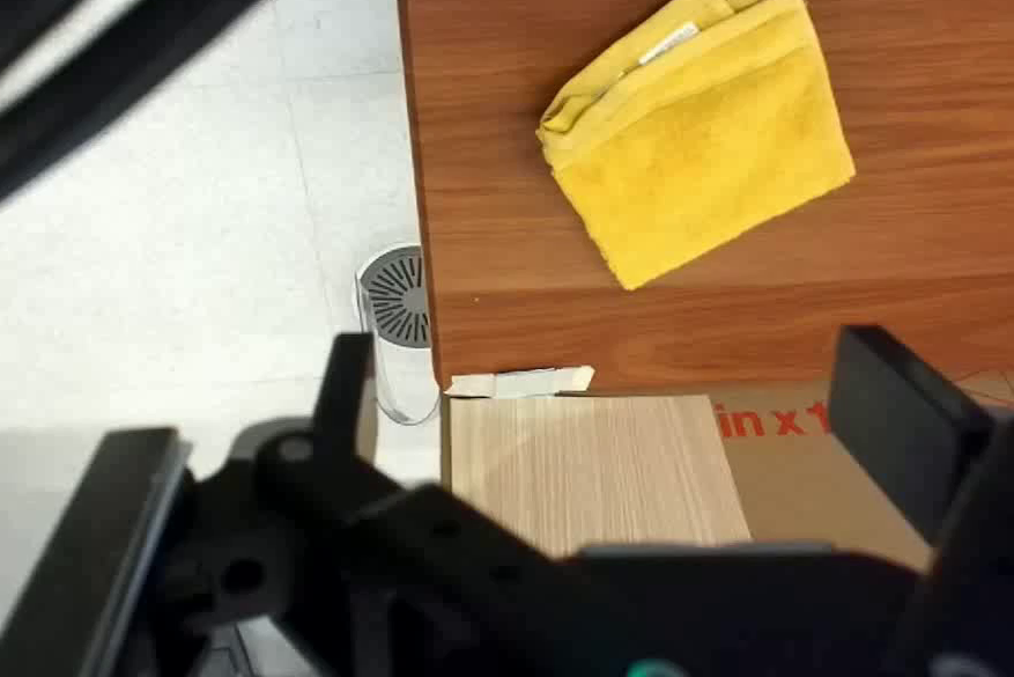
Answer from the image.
Question: I'd like to know the width of the yellow towel.
Answer: 18.2 centimeters

Question: distance from the white label at (685, 32) to the yellow towel at (689, 129)?
Answer: 6.4 centimeters

